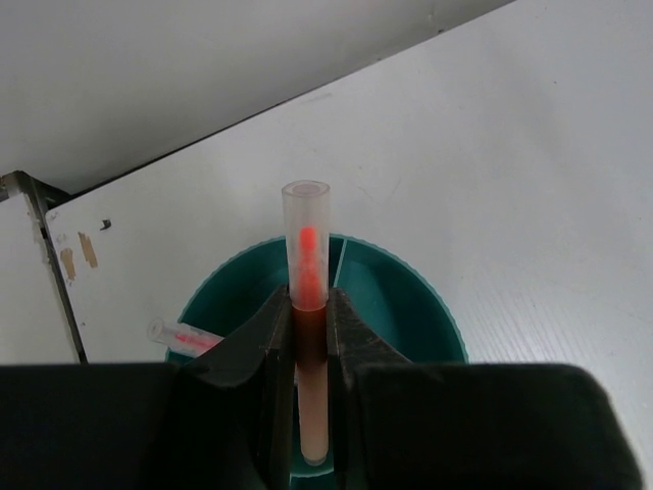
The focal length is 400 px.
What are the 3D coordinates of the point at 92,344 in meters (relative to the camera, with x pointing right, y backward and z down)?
(-0.179, -0.299, 0.071)

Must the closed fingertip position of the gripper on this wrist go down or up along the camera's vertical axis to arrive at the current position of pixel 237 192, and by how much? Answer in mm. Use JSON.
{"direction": "up", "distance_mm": 61}

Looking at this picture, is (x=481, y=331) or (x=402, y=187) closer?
(x=481, y=331)

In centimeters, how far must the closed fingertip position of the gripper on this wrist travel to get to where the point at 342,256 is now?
4.8

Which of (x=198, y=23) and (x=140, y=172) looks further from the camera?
(x=140, y=172)

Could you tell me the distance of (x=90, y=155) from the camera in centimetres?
33.6

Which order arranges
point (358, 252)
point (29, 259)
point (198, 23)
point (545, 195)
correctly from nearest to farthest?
point (358, 252) < point (198, 23) < point (545, 195) < point (29, 259)

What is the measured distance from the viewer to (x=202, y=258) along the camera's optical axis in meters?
0.301

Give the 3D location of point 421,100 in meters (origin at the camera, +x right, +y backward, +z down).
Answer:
(0.071, -0.304, -0.115)

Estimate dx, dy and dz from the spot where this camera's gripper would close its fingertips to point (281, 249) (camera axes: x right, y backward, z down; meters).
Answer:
(-0.020, -0.063, -0.017)

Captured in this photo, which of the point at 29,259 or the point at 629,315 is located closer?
the point at 629,315

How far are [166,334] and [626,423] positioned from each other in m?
0.288

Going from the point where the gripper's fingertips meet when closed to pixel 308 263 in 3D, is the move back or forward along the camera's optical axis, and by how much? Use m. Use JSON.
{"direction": "back", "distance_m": 0.033}

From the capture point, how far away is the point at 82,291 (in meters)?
0.306

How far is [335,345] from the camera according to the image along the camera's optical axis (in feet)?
0.290

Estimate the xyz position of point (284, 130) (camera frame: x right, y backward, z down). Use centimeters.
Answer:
(-3.5, -31.2, -9.4)

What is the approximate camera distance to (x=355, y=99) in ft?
1.017

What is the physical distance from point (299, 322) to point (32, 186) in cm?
32.2

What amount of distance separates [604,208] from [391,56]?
0.194m

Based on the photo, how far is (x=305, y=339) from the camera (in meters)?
0.127

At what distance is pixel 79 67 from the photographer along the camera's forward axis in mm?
255

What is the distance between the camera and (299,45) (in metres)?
0.314

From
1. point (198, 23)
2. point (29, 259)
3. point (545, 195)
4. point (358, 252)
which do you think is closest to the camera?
point (358, 252)

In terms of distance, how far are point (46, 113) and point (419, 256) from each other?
0.283m

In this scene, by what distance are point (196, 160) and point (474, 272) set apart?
0.227m

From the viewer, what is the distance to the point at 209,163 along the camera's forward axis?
313 mm

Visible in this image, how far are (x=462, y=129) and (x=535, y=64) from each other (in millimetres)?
76
